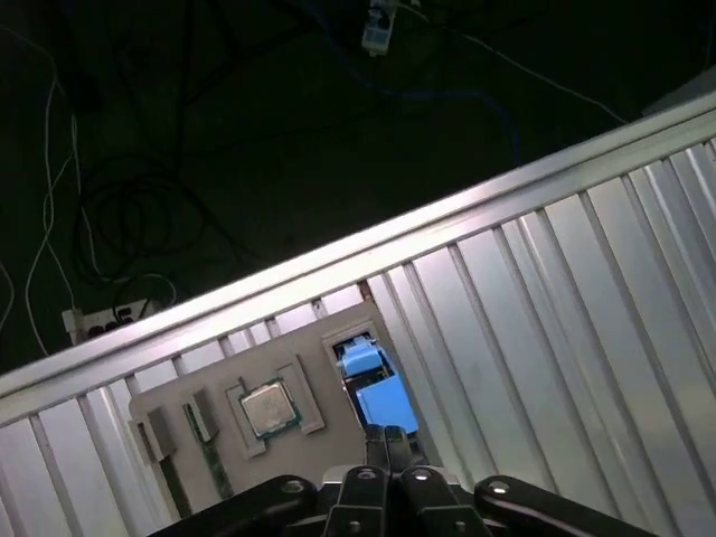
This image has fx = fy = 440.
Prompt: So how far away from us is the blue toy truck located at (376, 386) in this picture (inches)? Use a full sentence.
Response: The blue toy truck located at (376, 386) has a depth from the camera of 7.7 in.

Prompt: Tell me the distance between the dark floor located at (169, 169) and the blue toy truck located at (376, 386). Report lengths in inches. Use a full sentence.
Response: The Euclidean distance from the dark floor located at (169, 169) to the blue toy truck located at (376, 386) measures 45.5 in.

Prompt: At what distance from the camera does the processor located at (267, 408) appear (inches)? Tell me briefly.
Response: The processor located at (267, 408) sits 12.9 in from the camera.

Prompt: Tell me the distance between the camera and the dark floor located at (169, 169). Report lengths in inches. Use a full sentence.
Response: The distance between the lens and the dark floor located at (169, 169) is 46.3 in.

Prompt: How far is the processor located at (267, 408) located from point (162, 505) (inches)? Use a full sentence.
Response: From the processor located at (267, 408) to point (162, 505) it is 4.6 in.

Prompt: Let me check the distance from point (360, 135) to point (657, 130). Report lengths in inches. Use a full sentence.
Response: The actual distance between point (360, 135) and point (657, 130) is close to 35.3 in.

